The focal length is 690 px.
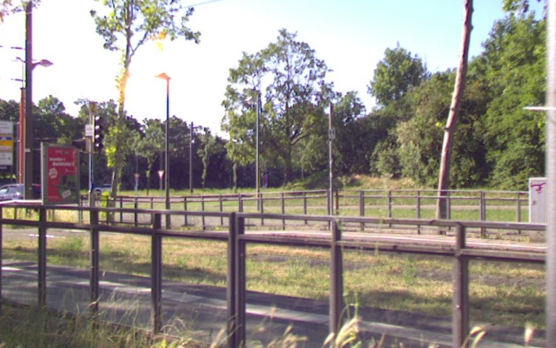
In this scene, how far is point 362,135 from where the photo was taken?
157 feet

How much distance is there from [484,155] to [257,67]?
60.5 ft

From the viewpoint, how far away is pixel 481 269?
1144cm

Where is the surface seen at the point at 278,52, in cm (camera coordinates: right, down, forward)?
(-7, -876, 5085)

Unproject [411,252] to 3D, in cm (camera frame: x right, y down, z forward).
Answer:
(243, 140, 1284)

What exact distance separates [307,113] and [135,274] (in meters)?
41.0

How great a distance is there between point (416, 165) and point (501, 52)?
13.9 m

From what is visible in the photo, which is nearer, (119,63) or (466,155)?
(119,63)

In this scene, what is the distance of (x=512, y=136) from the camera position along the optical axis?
37.7 m

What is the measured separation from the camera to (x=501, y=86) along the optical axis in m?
43.1

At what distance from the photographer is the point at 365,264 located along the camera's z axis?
12591 millimetres

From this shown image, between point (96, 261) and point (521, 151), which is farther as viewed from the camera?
point (521, 151)

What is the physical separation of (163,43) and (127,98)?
10.2 feet

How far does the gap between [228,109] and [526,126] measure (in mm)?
22800

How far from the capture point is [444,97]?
41.7 meters

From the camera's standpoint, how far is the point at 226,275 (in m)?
10.6

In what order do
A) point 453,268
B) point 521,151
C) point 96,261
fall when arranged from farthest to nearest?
point 521,151, point 96,261, point 453,268

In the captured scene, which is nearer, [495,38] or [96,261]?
[96,261]

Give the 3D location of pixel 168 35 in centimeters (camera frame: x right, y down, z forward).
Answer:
(-417, -507, 2557)

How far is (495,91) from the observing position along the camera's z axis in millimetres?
42170

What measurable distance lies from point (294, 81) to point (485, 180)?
58.3 feet

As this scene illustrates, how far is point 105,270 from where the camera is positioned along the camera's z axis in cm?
1108

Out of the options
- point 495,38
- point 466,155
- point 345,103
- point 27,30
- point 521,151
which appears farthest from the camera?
point 495,38
